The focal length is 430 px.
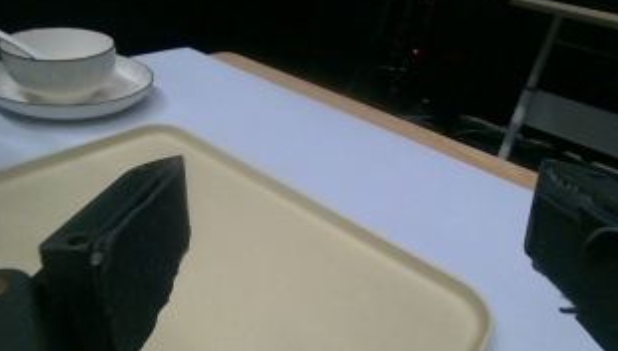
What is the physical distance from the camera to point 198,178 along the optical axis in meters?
0.407

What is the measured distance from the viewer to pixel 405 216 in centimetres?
40.2

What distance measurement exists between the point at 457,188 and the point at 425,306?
0.604 ft

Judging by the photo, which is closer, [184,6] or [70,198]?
[70,198]

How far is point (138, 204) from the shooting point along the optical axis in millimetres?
80

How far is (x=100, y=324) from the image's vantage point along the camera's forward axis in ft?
0.228

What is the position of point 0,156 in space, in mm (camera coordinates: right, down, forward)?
(-282, -18, 397)

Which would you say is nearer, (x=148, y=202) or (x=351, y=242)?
(x=148, y=202)

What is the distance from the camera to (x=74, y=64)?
0.442m

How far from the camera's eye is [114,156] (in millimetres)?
419

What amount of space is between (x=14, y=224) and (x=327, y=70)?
1620 millimetres

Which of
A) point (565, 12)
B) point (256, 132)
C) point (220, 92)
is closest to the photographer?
point (256, 132)

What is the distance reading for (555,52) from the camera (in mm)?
1687

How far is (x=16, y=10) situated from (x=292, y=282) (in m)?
0.898

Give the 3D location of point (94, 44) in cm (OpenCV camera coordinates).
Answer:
(-25.4, -15.5, 50.9)

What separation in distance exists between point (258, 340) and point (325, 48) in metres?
1.656

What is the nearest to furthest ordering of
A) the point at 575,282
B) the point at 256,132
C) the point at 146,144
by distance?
the point at 575,282, the point at 146,144, the point at 256,132

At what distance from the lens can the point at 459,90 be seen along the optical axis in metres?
1.881

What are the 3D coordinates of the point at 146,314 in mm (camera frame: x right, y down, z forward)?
(-30, 26, 81)

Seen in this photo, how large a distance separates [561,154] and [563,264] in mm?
2187

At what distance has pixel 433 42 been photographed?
1.854m

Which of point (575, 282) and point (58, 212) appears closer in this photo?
point (575, 282)

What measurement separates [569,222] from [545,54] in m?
1.714
